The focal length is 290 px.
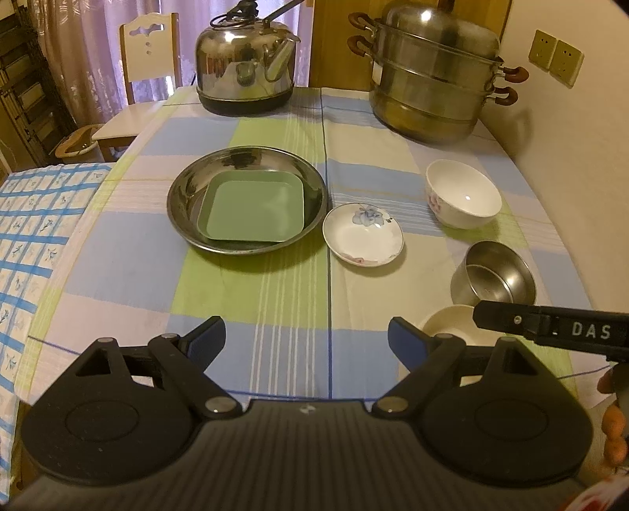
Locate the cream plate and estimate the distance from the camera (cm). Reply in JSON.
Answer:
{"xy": [452, 320], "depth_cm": 28.3}

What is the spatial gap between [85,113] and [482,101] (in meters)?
2.314

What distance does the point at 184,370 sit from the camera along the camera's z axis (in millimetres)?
72

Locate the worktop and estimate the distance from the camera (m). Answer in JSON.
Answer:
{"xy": [252, 283], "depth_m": 0.331}

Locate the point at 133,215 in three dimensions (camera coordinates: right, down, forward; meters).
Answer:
(-0.258, -0.050, 0.380)

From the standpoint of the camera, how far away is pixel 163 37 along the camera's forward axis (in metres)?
1.100

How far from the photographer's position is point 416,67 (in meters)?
0.429

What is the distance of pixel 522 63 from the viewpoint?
1.519ft

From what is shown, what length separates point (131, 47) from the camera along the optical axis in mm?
1115

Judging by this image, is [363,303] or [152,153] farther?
[152,153]

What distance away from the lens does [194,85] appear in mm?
675

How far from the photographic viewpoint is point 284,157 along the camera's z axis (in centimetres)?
43.4

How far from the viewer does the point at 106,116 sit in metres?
1.508

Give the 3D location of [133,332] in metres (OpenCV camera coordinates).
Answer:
(-0.193, 0.093, 0.276)

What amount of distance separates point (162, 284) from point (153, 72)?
5.092 ft

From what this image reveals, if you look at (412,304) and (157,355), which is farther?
(412,304)

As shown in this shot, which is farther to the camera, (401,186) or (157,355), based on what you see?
(401,186)

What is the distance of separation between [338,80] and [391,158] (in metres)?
0.339

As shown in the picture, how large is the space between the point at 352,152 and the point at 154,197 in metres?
0.347
